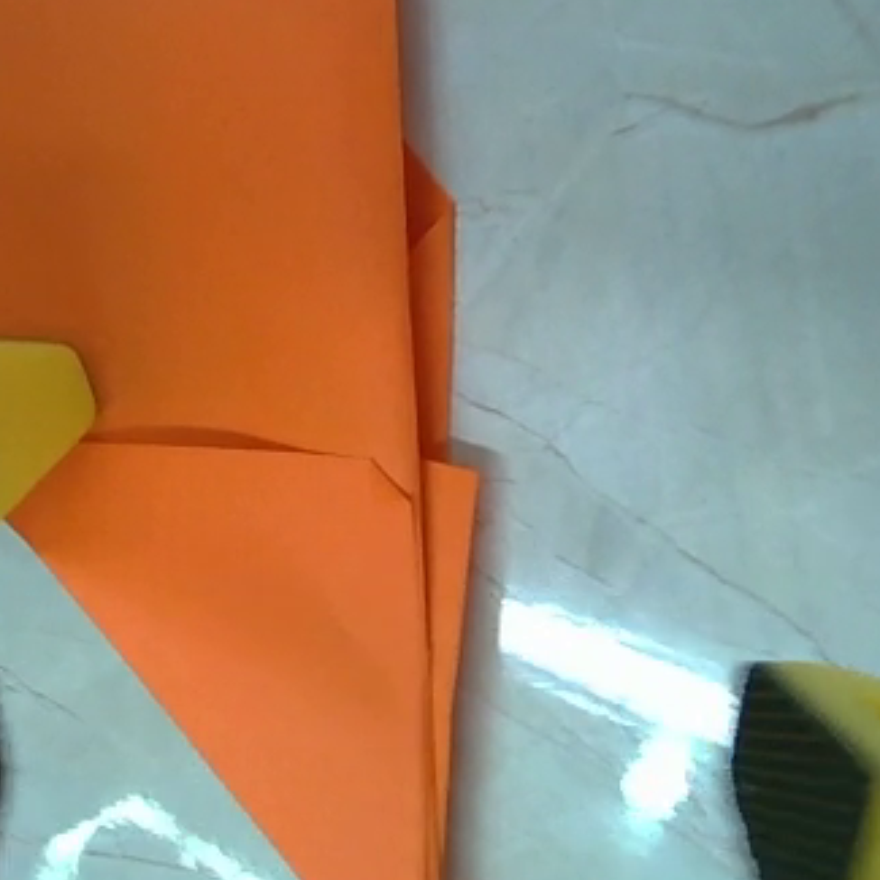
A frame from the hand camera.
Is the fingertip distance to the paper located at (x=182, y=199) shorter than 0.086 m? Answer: no
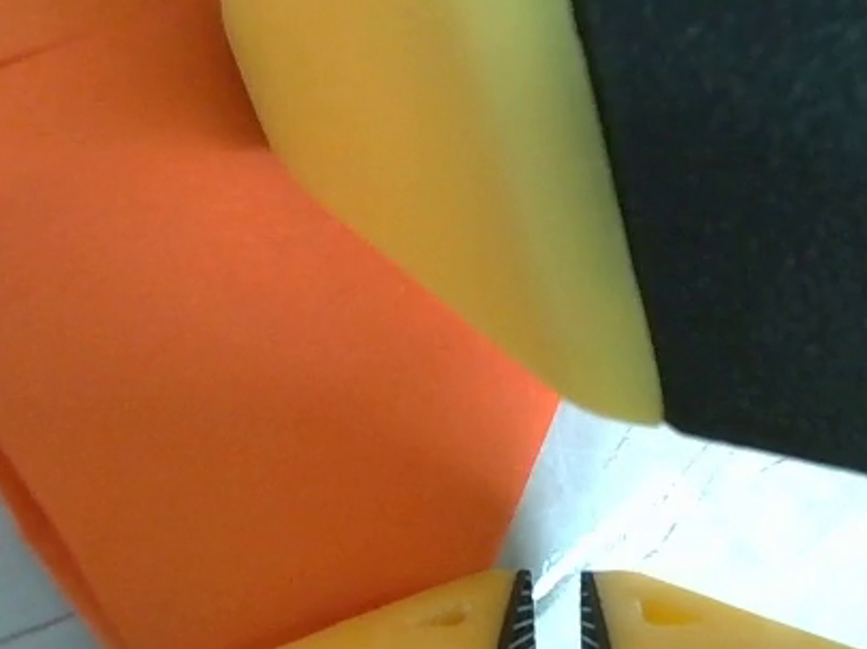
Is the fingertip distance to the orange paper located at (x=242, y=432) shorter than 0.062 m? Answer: yes
